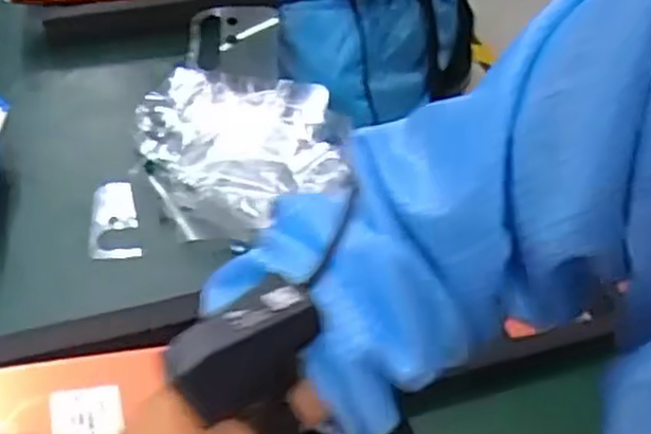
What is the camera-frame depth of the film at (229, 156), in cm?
60.5
